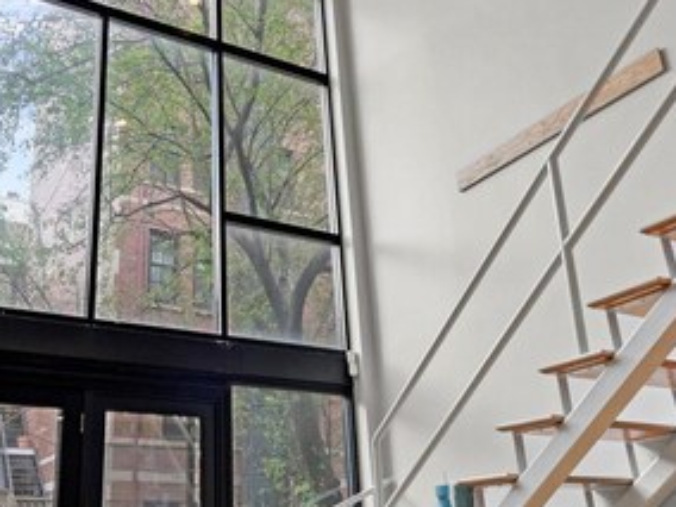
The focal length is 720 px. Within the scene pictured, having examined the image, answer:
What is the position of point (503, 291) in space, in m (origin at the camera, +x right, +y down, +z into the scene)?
(0.96, 0.24, 4.54)

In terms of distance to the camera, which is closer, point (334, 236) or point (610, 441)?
point (610, 441)

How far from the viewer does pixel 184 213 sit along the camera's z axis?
5.23 metres

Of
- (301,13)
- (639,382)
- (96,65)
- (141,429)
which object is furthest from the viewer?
(301,13)

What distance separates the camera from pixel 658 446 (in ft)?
11.0

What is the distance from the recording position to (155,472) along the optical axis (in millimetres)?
4434

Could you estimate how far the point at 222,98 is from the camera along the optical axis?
583 centimetres

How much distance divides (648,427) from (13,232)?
12.1ft

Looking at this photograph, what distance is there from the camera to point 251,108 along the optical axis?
595cm

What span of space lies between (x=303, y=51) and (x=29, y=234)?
10.3 feet

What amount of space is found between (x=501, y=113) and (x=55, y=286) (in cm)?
305

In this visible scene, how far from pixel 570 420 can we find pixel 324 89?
4.17 meters

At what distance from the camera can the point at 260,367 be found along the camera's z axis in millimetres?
5018

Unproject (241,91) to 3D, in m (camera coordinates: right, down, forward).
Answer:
(-0.81, -1.31, 5.96)

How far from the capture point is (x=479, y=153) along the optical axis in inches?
195

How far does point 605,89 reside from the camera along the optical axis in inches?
166

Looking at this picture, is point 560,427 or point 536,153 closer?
point 560,427

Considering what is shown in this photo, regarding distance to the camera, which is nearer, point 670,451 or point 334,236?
point 670,451

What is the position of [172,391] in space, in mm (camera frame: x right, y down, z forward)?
(-1115, 927, 4678)

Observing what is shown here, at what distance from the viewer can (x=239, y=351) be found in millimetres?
4961

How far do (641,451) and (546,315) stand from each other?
102 cm

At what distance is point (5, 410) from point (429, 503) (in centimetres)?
275

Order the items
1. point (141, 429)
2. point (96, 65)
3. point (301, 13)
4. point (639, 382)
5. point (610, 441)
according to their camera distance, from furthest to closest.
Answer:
point (301, 13) > point (96, 65) > point (141, 429) > point (610, 441) > point (639, 382)
